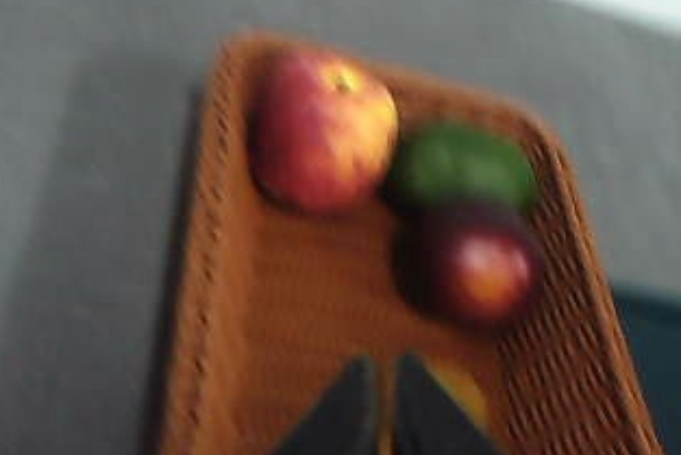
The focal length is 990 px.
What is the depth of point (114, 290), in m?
0.423
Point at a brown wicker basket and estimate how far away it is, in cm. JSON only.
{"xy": [290, 297], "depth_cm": 44.6}
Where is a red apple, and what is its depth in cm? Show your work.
Location: (323, 114)
Opposite edges: (308, 211), (339, 57)
Size in the image = √((339 − 308)² + (211 − 57)²) = 157 px
Physical size ≈ 7.6 cm
Distance = focal length × physical size ÷ size in the image = 990 × 7.6 ÷ 157 = 47.9 cm
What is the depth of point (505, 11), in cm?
77.0
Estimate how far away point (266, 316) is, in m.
0.433
